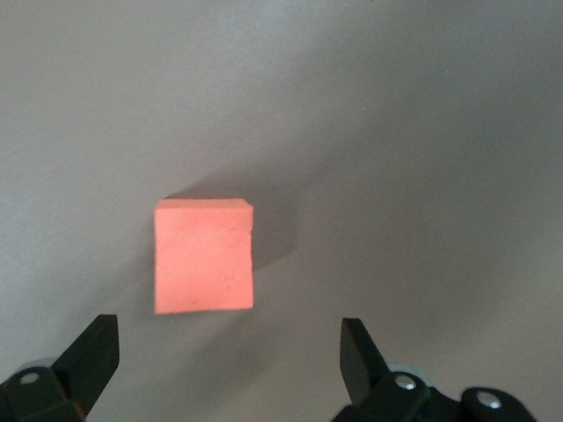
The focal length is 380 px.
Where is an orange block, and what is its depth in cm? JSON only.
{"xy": [204, 266], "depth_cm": 22.2}
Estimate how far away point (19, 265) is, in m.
0.263
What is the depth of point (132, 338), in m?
0.280
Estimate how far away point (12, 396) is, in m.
0.097
